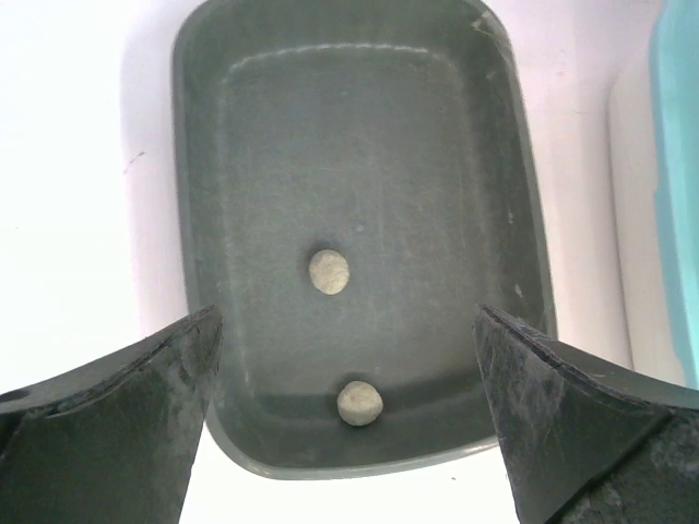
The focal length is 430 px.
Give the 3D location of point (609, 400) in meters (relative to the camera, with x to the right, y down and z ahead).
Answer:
(0.043, 0.023, 0.071)

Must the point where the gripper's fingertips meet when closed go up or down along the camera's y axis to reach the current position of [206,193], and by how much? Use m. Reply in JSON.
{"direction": "up", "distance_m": 0.072}

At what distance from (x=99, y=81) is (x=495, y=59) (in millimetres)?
323

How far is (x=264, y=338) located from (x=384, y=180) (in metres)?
0.17

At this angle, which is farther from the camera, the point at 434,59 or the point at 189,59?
the point at 434,59

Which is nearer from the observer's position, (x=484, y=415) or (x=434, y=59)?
(x=484, y=415)

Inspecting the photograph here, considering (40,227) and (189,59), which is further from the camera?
(40,227)

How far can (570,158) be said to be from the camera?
0.39 meters

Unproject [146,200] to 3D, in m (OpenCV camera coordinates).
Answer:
(-0.168, -0.051, 0.345)

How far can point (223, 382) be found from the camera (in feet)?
0.99

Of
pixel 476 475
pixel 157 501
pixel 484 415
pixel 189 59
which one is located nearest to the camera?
pixel 157 501

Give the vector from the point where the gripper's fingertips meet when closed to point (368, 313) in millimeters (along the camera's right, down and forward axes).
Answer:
(15, 24, 205)

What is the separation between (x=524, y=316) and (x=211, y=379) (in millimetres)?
264

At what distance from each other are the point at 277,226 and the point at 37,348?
20.8 cm

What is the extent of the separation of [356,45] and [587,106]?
0.22 m

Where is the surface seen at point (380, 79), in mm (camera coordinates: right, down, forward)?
(25, -162, 373)

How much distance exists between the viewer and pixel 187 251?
0.28 meters

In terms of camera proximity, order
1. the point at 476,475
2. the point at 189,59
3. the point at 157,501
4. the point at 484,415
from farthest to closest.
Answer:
the point at 476,475, the point at 484,415, the point at 189,59, the point at 157,501

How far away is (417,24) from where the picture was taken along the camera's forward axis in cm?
35.2

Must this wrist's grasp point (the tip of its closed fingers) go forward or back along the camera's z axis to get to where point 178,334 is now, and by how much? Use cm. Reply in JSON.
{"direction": "back", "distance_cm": 3.4}

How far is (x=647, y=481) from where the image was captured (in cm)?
6.4

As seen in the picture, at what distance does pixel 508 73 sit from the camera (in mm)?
323

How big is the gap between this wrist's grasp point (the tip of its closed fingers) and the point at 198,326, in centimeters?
4.9

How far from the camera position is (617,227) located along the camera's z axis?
378mm

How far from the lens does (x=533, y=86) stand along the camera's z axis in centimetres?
39.2

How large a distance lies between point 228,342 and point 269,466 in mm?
98

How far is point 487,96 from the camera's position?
350mm
